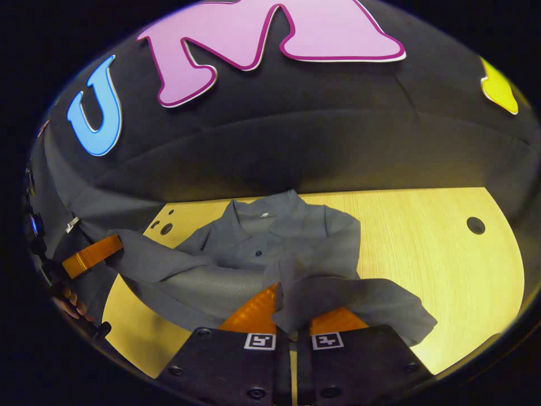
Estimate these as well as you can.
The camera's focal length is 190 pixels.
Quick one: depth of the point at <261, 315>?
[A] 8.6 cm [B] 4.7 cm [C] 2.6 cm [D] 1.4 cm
A
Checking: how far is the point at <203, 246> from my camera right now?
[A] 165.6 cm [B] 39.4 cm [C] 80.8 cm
B
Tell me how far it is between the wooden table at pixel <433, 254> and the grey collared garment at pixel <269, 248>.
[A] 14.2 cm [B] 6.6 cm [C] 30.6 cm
C
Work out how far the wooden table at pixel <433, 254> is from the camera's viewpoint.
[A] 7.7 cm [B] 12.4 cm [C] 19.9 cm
C
